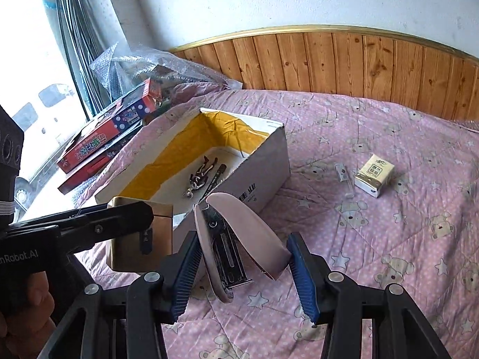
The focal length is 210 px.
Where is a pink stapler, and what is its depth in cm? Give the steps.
Location: (215, 229)
Edges: (203, 256), (267, 225)
Apparent span = sqrt((267 - 203)^2 + (256 - 225)^2) = 71 px
Physical span: about 3.7 cm
Depth = focal length * physical span / apparent span = 210 * 3.7 / 71 = 10.9 cm
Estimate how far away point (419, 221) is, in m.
0.265
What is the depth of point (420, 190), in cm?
30.1
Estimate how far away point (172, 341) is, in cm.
23.7
